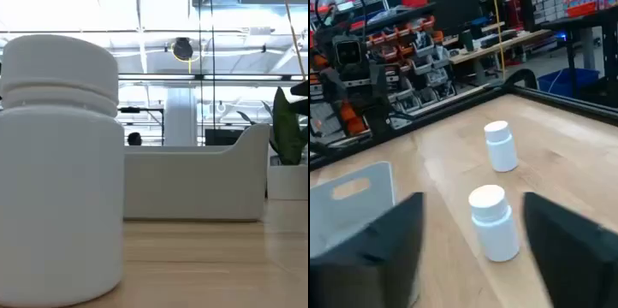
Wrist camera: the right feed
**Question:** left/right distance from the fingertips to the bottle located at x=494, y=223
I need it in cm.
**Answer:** right 3.4 centimeters

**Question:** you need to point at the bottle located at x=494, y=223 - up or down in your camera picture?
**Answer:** down

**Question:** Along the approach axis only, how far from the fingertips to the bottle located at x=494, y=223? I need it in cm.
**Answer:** around 12.3 centimeters

